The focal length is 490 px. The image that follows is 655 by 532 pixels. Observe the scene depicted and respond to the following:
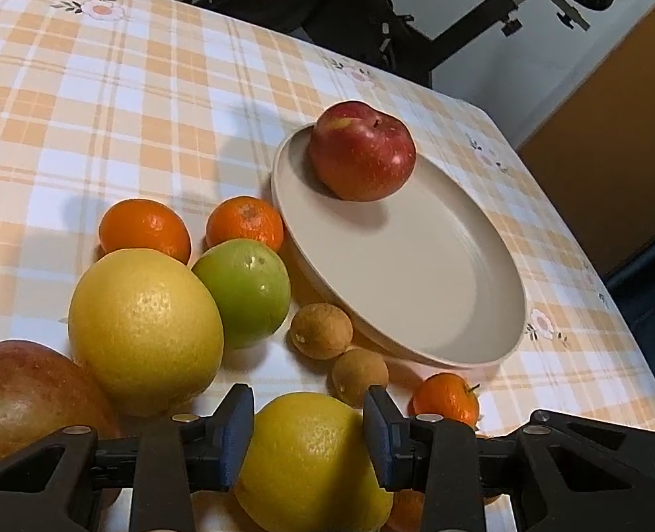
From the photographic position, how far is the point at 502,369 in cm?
31.3

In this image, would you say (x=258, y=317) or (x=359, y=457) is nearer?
(x=359, y=457)

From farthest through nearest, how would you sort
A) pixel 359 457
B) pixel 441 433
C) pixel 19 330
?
pixel 19 330, pixel 359 457, pixel 441 433

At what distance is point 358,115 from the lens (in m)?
0.29

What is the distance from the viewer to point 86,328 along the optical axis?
142mm

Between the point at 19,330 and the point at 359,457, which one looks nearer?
the point at 359,457

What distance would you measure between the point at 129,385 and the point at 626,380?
0.45m

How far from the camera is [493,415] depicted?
28.2 centimetres

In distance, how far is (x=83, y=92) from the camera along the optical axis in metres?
0.26

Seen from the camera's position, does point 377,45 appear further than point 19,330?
Yes

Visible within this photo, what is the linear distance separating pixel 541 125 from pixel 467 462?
907 millimetres

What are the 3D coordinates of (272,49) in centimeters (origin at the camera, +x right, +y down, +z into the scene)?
(-5.0, -20.2, 42.9)

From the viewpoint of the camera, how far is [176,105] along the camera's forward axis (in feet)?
0.99

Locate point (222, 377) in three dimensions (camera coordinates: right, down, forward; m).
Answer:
(-0.045, 0.048, 0.206)

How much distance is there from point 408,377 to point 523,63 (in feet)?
4.28

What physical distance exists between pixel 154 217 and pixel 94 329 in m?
0.07

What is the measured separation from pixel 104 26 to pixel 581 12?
126.8 cm

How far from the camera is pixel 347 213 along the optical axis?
0.32m

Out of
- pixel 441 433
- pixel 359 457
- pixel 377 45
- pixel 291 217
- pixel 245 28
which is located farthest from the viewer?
pixel 377 45

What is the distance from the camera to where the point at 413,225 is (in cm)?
34.7

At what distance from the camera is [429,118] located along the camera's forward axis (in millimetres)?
520

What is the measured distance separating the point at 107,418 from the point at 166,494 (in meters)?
0.07

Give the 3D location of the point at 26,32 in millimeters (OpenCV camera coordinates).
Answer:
(-206, -165, 268)
